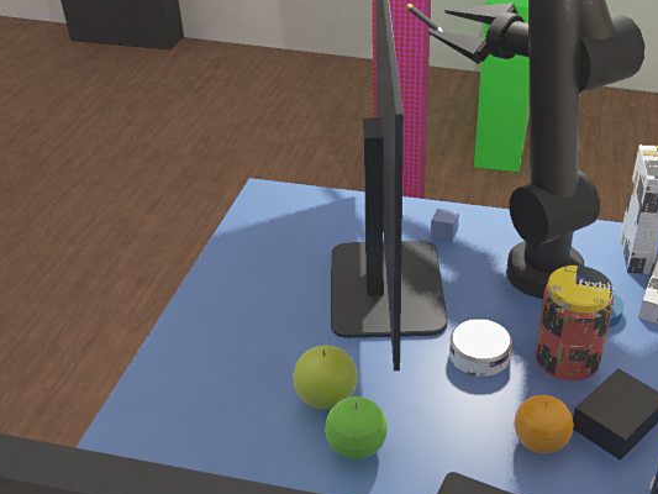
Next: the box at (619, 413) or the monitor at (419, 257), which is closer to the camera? The box
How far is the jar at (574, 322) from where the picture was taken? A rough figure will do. 1.1 m
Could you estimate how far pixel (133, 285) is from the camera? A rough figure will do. 2.7 m
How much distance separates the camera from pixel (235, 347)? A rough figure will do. 1.2 m
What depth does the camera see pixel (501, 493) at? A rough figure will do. 1.0 m
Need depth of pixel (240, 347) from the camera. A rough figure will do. 1.2 m
